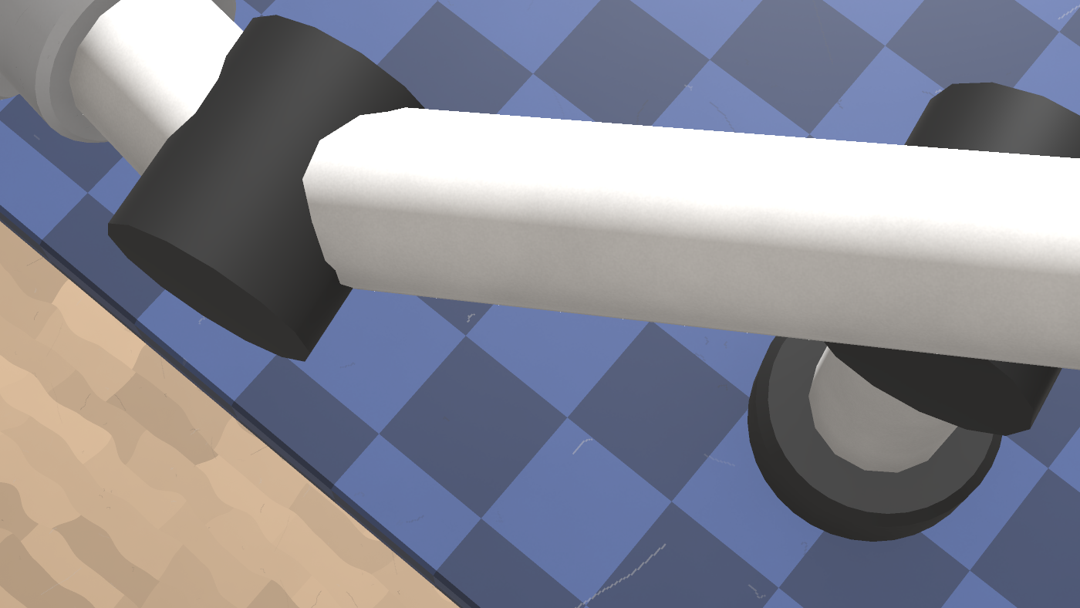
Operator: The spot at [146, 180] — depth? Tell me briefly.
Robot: 0.552 meters, roughly.
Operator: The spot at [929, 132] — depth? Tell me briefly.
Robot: 0.553 meters, roughly.
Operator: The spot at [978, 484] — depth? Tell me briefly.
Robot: 0.702 meters, roughly.
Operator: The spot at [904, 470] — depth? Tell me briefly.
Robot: 0.699 meters, roughly.
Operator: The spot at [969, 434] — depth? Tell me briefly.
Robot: 0.704 meters, roughly.
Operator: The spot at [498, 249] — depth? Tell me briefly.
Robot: 0.523 meters, roughly.
